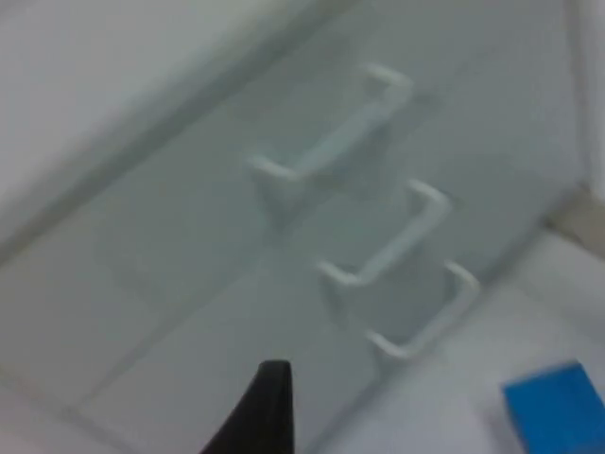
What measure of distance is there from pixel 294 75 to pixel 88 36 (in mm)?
104

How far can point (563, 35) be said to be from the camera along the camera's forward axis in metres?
0.314

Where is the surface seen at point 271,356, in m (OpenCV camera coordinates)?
(-0.018, 0.062, 0.304)

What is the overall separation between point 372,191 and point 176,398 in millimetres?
139

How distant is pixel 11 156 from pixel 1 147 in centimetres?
1.4

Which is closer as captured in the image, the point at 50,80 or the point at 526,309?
the point at 50,80

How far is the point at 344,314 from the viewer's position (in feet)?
1.060

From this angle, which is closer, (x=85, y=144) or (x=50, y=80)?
(x=85, y=144)

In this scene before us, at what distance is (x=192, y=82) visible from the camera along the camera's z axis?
0.215m

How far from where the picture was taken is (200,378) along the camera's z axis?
0.282 metres

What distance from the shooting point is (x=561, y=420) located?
329mm

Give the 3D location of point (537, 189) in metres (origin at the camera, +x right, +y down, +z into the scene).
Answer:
(0.146, -0.030, 0.369)

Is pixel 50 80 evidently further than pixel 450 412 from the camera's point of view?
No

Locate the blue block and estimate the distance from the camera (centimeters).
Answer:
(558,408), 33.4 centimeters

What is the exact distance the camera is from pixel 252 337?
0.290 m

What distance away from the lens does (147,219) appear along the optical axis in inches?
8.97

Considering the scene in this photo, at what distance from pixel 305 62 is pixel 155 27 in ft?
0.208

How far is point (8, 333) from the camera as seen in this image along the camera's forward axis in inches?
8.48
